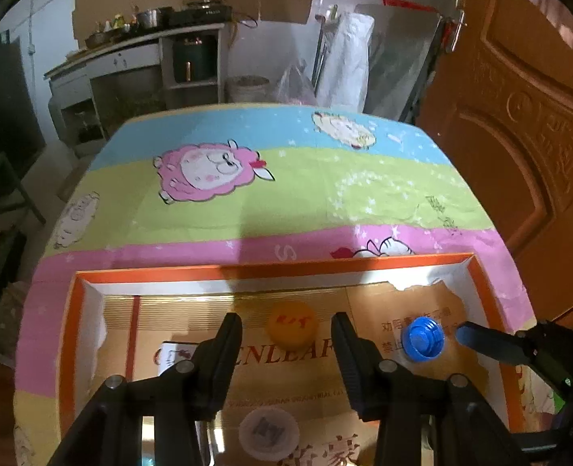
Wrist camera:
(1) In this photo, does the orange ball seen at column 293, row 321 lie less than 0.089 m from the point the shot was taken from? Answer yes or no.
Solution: No.
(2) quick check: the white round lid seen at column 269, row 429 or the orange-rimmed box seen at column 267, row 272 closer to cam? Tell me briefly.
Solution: The white round lid.
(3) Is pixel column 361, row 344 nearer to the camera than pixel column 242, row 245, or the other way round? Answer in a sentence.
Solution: Pixel column 361, row 344 is closest.
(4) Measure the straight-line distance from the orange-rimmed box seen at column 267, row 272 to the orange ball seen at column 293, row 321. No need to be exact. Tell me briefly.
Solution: Somewhere around 0.03 m.
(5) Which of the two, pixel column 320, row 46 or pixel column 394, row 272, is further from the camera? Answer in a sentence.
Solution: My answer is pixel column 320, row 46.
